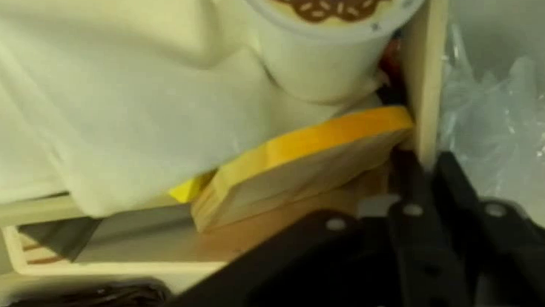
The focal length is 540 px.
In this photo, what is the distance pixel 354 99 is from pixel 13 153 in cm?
11.5

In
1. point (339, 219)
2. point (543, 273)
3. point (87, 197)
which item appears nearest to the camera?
point (543, 273)

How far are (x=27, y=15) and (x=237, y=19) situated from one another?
0.214 ft

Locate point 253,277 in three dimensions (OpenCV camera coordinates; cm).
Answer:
(-0.3, 2.3, 10.2)

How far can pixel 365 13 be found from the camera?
13.9 centimetres

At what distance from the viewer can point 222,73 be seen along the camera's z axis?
0.175 m

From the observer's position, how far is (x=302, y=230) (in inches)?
4.61

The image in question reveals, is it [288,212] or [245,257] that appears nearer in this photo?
[245,257]

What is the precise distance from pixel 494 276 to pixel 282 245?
0.140 ft

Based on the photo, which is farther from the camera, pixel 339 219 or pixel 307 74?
pixel 307 74

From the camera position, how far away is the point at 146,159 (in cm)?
17.6

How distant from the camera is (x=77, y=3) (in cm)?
17.6

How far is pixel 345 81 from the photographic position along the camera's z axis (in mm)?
166

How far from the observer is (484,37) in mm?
289

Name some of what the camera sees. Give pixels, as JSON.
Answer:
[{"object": "crumpled clear bag", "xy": [534, 132]}]

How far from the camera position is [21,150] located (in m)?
0.190

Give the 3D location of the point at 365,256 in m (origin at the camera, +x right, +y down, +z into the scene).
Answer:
(0.021, 0.023, 0.120)

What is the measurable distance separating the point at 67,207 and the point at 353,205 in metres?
0.098
